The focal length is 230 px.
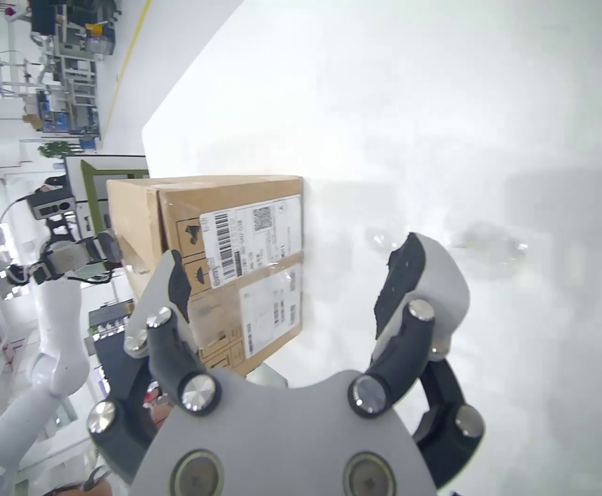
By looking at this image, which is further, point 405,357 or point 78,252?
point 78,252

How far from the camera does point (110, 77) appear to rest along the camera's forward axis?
11.853 ft

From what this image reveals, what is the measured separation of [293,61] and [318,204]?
0.541ft

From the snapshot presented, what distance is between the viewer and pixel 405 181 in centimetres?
19.0

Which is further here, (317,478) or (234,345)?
(234,345)

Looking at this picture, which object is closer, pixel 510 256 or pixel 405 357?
pixel 405 357

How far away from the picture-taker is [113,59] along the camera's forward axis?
3407 mm

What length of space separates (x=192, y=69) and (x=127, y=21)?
4.01m

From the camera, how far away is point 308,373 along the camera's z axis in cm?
37.0

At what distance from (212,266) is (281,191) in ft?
0.36

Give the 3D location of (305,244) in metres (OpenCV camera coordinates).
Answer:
(0.020, 0.005, 0.302)

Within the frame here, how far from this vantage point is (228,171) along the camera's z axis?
0.40 m

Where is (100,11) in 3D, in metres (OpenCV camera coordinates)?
(-2.781, -3.403, 2.909)

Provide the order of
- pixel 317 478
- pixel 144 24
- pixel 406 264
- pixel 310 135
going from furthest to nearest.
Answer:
1. pixel 144 24
2. pixel 310 135
3. pixel 406 264
4. pixel 317 478

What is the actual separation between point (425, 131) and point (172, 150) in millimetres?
584

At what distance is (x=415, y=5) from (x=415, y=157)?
0.11 m

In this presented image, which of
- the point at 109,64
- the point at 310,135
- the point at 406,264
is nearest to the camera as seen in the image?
the point at 406,264

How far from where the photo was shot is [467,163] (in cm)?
15.4

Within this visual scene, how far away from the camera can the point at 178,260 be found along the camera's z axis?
0.11 meters

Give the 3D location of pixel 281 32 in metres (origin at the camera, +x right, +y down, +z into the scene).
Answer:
(-0.009, -0.241, 0.246)

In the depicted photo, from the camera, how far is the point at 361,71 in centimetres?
19.3

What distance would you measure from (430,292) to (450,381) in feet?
0.10

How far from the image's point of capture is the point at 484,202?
152 mm
